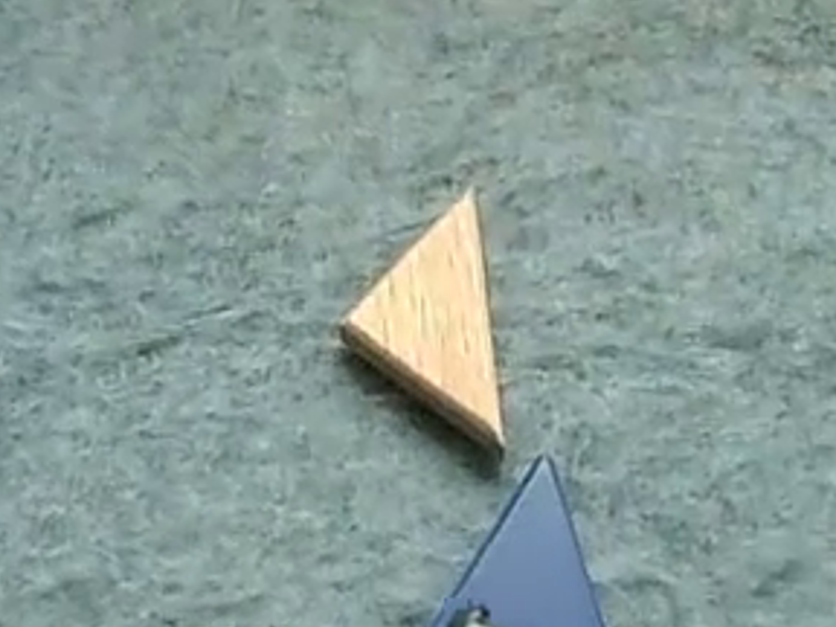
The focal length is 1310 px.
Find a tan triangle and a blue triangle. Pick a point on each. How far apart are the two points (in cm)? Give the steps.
Tan triangle: pixel (419, 323), depth ≈ 20.9 cm
Blue triangle: pixel (529, 576), depth ≈ 19.5 cm
Gap across the image ≈ 4.2 cm
Depth gap = 20.9 - 19.5 = 1.4 cm
Distance = √(gap across the image² + depth gap²) = √(4.2² + 1.4²) = 4.4 cm
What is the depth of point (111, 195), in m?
0.232
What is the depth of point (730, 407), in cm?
21.0
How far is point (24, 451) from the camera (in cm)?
21.6
